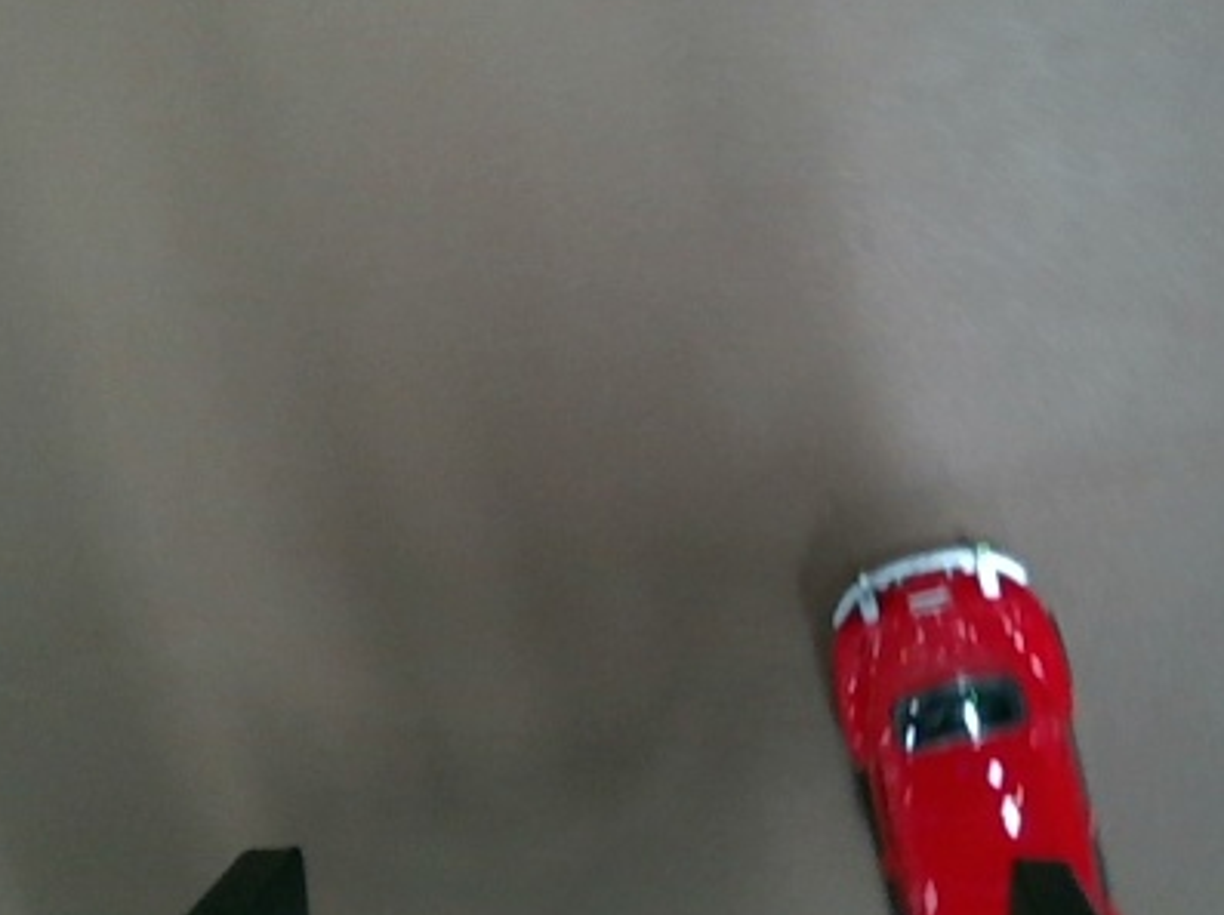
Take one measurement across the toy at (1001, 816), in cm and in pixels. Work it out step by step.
True size ~ 4.0 cm
Opposite edges: (879, 847), (1086, 795)
Size in the image = sqrt((1086 - 879)**2 + (847 - 795)**2) = 213 px
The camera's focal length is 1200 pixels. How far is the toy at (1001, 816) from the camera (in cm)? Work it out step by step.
Depth = focal length * true size / size in the image = 1200 * 4.0 / 213 = 22.5 cm
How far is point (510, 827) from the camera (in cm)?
26.3
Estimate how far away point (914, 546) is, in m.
0.248
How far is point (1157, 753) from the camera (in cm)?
25.1
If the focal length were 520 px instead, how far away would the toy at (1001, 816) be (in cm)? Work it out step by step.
Depth = focal length * true size / size in the image = 520 * 4.0 / 213 = 9.8 cm
